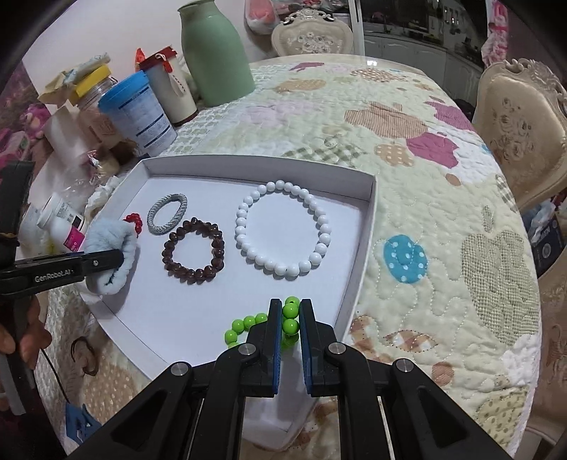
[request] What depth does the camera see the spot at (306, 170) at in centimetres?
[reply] 19.2 cm.
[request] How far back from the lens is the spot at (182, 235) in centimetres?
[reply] 20.6 cm.
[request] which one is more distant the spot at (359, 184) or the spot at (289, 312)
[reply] The spot at (359, 184).
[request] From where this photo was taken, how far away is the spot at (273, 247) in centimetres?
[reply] 18.3 cm.
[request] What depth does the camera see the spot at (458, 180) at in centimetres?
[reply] 18.5 cm.
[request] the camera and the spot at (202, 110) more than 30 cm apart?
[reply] Yes.
